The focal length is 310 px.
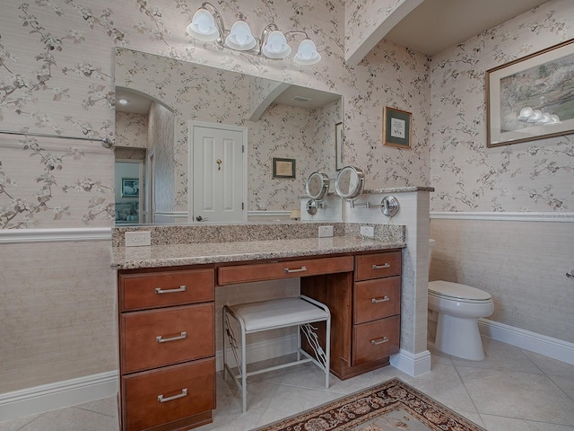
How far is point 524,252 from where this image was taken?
226 cm

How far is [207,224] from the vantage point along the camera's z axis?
1836mm

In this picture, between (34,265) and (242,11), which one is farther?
(242,11)

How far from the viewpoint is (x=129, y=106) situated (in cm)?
167

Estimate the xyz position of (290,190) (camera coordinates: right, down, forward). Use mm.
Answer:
(22, -172, 2146)

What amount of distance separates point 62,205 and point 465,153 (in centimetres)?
292

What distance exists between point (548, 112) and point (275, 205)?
78.2 inches

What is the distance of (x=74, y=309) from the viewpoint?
5.20ft

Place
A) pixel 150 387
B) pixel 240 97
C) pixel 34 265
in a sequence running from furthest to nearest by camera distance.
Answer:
pixel 240 97
pixel 34 265
pixel 150 387

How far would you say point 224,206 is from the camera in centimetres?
190

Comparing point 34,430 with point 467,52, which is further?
point 467,52

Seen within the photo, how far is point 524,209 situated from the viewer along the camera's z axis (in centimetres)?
227

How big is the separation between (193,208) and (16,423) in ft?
4.22

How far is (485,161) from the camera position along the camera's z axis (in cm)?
252

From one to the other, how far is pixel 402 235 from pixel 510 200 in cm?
111

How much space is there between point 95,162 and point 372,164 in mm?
1928

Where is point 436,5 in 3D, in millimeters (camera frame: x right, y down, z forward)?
(1052, -1475, 2174)

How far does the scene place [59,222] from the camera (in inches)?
60.7

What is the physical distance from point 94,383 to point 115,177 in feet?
3.60

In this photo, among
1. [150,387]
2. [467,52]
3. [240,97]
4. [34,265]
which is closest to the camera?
[150,387]

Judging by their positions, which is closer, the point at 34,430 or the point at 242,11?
the point at 34,430

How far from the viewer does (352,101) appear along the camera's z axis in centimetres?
238

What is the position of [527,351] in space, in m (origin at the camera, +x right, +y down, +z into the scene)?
(1.71, 0.97, 2.20)
